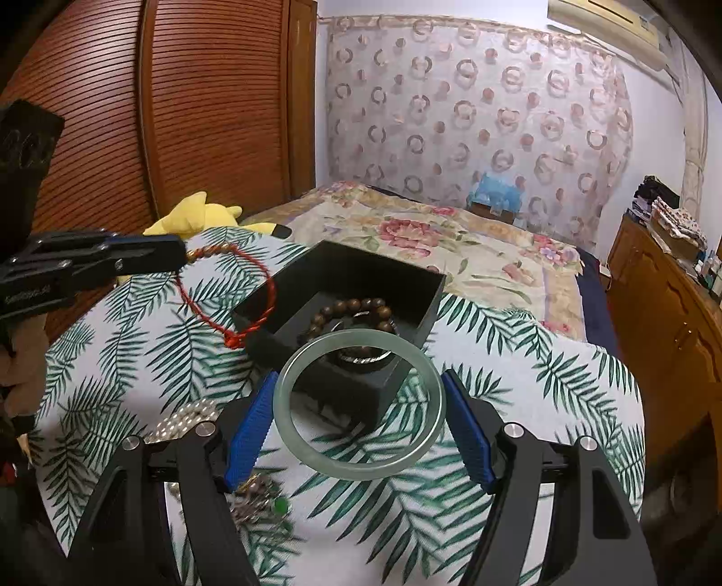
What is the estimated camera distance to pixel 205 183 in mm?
895

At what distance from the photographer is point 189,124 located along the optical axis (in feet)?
2.322

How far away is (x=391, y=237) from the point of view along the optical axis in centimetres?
105.3

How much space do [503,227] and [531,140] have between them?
0.881m

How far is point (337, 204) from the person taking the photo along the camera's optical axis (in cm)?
125.6

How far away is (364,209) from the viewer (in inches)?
49.73

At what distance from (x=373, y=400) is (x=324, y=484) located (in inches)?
2.69

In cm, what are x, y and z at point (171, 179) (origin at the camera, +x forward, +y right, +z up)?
(75.2, -67.1, 44.6)

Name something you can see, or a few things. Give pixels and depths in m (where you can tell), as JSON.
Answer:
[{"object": "green bead", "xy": [280, 505], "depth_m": 0.136}, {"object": "pale green jade bangle", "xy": [289, 379]}, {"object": "silver bangle", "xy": [366, 359]}, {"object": "pearl strand", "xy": [190, 419]}, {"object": "brown wooden bead bracelet", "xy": [357, 307]}, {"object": "black open box", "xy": [420, 280], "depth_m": 0.237}]

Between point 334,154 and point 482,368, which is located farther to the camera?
point 334,154

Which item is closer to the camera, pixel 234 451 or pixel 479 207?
pixel 234 451

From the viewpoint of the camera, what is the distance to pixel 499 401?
195 mm

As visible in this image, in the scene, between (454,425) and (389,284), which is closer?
(454,425)

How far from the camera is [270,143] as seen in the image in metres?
1.106

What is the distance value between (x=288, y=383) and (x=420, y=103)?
2093 millimetres

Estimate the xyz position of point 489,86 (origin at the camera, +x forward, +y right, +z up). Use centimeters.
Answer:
(126.0, 86.2, 144.4)

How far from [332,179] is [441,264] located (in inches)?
67.80

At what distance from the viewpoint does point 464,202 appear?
6.052 ft
